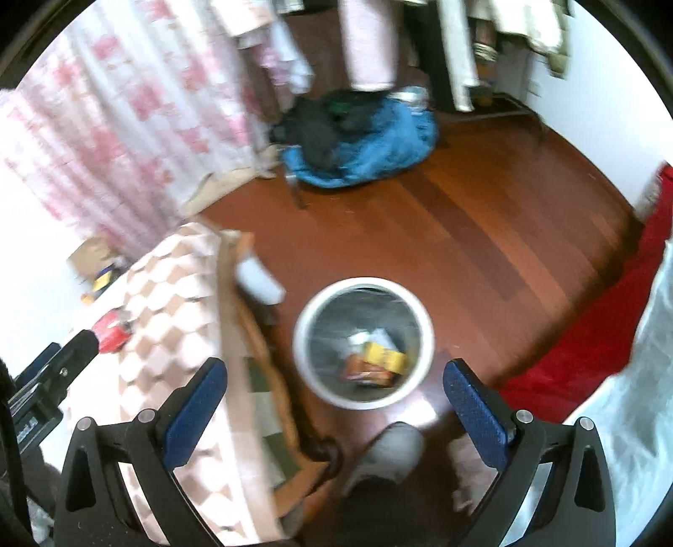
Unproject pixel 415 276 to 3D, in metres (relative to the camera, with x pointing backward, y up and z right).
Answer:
(-0.761, 0.026, 0.244)

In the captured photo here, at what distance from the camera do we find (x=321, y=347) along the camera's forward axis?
0.535 meters

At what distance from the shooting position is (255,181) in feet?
3.670

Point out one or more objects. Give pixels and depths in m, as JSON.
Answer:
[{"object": "bin", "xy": [364, 343], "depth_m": 0.626}]

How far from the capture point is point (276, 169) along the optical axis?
3.671ft

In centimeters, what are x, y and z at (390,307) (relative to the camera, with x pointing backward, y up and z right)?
(-53.5, -4.8, 11.5)

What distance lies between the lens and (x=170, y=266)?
0.404 m

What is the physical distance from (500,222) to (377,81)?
641 millimetres

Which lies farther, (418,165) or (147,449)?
(418,165)

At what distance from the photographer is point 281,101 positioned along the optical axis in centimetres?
86.5

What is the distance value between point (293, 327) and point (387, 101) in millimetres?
841

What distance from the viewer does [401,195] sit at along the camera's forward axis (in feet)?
2.969

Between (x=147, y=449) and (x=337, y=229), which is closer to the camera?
(x=147, y=449)

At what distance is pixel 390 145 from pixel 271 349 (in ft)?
2.568

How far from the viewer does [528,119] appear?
1.017 m

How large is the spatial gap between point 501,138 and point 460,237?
2.456ft

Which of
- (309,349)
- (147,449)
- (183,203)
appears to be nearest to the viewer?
(147,449)

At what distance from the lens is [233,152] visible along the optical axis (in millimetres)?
1099
